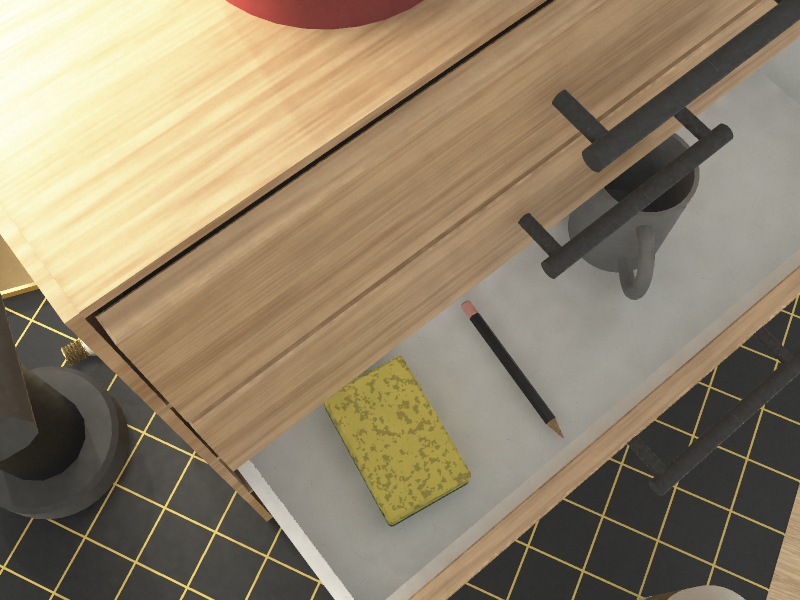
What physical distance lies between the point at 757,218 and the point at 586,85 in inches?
12.84

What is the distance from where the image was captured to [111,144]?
29.3 centimetres

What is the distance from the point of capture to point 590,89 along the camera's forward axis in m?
0.386

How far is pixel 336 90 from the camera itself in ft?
0.986

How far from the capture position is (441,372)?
608 millimetres

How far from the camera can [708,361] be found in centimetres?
50.6

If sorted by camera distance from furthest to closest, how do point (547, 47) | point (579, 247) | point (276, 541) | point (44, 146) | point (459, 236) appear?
point (276, 541) > point (579, 247) > point (459, 236) > point (547, 47) > point (44, 146)

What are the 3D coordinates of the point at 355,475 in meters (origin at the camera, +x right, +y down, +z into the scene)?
(-0.029, 0.113, 0.583)

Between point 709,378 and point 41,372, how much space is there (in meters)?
0.528

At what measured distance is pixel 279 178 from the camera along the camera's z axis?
29.1 centimetres

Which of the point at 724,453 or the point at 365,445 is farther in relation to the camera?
the point at 724,453

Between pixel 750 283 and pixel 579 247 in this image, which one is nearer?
pixel 579 247

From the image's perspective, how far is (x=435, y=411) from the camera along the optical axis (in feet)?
1.962

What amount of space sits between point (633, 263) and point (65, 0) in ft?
1.384

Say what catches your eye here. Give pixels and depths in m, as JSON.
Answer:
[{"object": "sponge", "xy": [397, 441], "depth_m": 0.566}]

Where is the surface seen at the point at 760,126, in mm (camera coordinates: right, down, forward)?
(271, -130, 678)

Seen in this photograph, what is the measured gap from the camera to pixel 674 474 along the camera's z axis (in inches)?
20.80

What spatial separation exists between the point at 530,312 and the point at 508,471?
0.366 ft
